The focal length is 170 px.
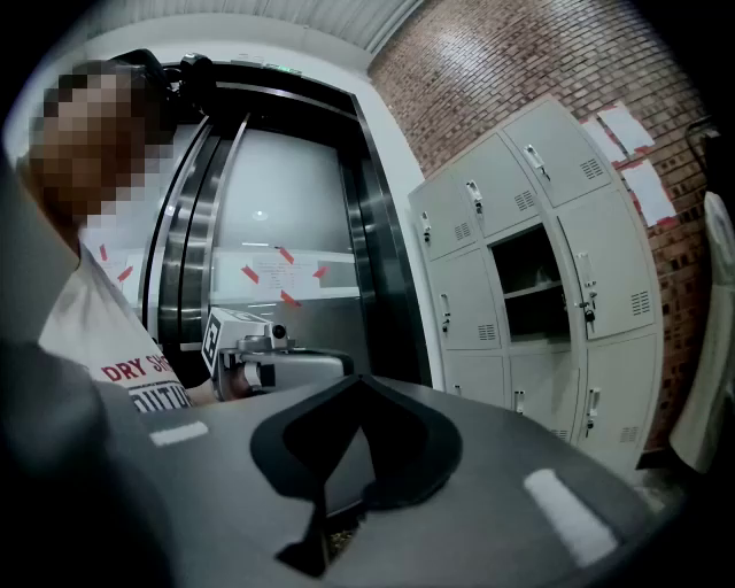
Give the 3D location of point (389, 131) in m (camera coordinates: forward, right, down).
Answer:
(1.304, 0.209, -1.539)

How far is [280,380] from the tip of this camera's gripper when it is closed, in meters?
0.070

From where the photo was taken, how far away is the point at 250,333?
16.5cm

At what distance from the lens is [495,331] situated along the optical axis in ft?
1.957

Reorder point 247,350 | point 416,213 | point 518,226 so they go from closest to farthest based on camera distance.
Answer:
point 247,350 → point 518,226 → point 416,213

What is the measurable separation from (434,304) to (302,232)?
0.762 meters

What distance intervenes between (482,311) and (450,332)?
0.189 m

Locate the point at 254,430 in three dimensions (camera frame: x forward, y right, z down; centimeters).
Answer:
(4.5, -4.0, 4.9)

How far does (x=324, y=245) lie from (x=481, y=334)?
0.851 meters

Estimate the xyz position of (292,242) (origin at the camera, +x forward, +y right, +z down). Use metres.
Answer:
(0.776, -0.363, -0.235)

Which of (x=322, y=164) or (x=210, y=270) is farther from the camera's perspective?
(x=322, y=164)

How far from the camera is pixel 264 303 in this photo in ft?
2.132

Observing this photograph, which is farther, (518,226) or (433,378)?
(433,378)

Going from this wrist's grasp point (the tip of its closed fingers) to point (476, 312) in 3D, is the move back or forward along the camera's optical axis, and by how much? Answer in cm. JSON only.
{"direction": "forward", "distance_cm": 56.3}

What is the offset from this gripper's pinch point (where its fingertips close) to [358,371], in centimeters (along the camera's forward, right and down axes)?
(68.7, -3.7, 33.2)

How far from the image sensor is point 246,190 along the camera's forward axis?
698 millimetres

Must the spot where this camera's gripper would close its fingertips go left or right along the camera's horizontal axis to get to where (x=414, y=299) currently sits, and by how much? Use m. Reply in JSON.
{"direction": "right", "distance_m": 0.222}

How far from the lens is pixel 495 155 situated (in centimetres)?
51.6

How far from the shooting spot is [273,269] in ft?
2.304

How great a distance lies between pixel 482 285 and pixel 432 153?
127.2 centimetres

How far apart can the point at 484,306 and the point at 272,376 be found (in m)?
0.759

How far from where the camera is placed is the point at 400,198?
1015 millimetres

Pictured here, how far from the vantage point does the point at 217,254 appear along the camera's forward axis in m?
0.583

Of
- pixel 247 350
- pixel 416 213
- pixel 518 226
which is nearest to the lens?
pixel 247 350

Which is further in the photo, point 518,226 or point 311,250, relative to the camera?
point 311,250

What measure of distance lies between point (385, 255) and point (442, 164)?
996mm

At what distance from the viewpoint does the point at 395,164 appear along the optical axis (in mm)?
1132
